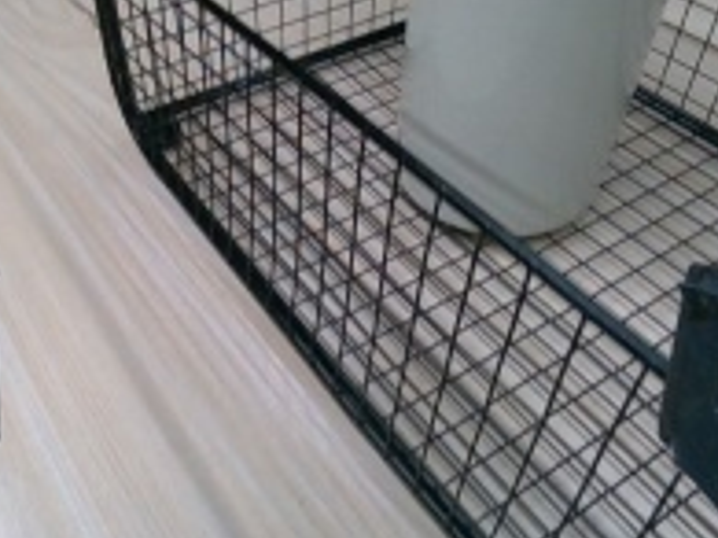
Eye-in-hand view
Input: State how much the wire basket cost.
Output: The photo can't show what the basket cost.
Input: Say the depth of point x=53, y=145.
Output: That's 338 mm.
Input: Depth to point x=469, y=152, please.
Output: It's roughly 279 mm from the lens.
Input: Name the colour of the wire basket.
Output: Black
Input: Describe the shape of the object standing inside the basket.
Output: Roughly cylindrical
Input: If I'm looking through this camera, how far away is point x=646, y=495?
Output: Close to 242 mm.
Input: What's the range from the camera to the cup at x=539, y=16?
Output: Around 236 mm.
